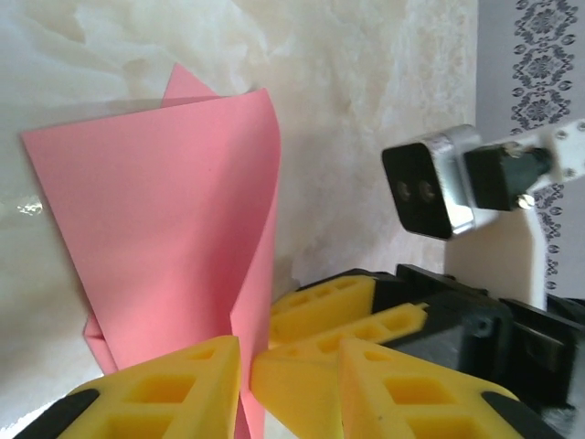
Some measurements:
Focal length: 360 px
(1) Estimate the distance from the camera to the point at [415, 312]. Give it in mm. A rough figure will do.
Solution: 120
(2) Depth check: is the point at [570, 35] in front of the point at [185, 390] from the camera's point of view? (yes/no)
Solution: no
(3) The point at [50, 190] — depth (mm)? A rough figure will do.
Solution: 93
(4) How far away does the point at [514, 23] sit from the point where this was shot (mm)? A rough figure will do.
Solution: 510
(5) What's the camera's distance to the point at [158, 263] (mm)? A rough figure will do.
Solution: 120
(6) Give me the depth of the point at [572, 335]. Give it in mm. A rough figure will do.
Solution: 100
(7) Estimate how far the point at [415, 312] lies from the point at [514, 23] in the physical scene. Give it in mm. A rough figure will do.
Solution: 577
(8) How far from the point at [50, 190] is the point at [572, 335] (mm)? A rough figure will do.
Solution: 147
